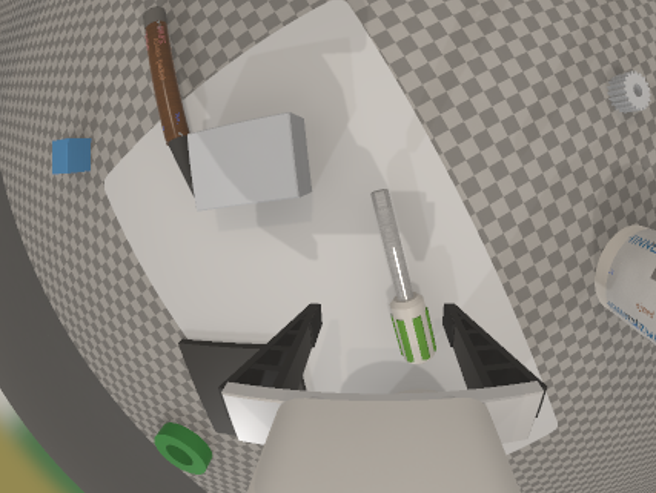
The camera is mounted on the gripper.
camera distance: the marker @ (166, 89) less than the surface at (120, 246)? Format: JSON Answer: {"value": true}
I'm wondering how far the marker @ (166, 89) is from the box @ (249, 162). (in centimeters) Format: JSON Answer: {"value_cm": 8.6}
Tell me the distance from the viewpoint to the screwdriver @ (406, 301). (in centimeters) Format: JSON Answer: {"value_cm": 17.9}
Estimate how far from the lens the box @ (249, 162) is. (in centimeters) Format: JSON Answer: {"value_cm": 16.1}
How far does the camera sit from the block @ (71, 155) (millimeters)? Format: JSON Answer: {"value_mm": 195}
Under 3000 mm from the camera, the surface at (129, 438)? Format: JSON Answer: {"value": true}
